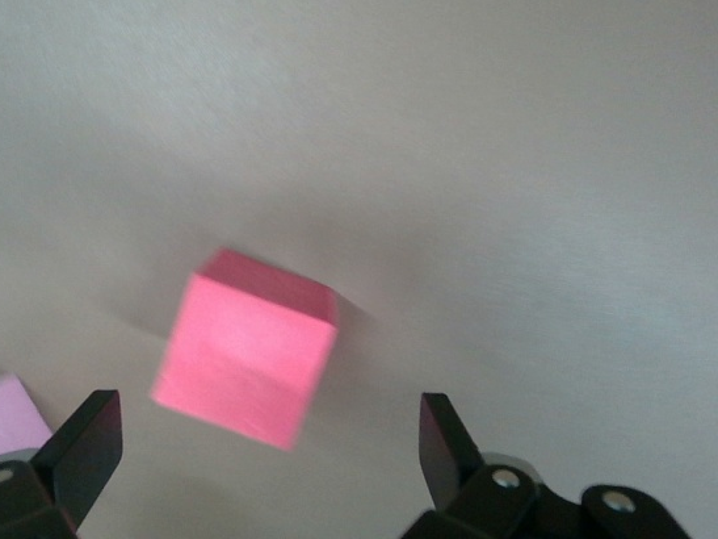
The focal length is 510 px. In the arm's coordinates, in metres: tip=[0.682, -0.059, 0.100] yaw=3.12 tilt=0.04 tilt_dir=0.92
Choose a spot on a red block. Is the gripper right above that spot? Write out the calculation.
Red block: pixel (248, 362)
Going straight down, the gripper lands at: (280, 365)
Error right in the image ≈ -0.013 m
Error up in the image ≈ 0.002 m
Image right, in the arm's axes = (cos(yaw), sin(yaw)) = (cos(3.12), sin(3.12)) = (-1.000, 0.022)
Image up, in the arm's axes = (-sin(yaw), cos(yaw)) = (-0.022, -1.000)
Move = error right * image right + error up * image up = -0.013 * (-1.000, 0.022) + 0.002 * (-0.022, -1.000) = (0.013, -0.002) m
New position = tip + move = (0.682, -0.059) + (0.013, -0.002) = (0.695, -0.061) m
Length of the move = sqrt(0.013^2 + (-0.002)^2) = 0.013 m
Lined up (within 0.02 m)? 0.013 < 0.02, so yes
